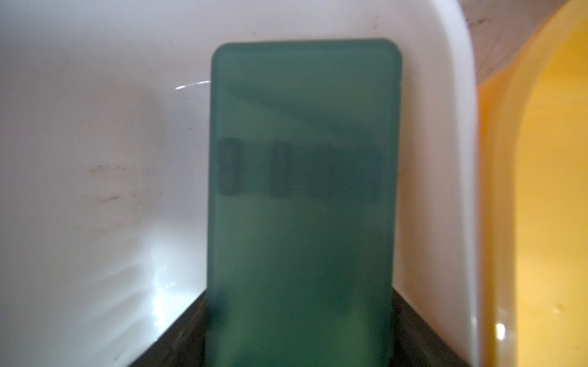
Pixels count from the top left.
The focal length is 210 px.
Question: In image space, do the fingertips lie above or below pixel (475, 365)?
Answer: above

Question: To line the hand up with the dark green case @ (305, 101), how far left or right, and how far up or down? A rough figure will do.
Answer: right: 3 mm, up: 79 mm

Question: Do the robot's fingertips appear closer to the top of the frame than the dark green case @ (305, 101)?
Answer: no

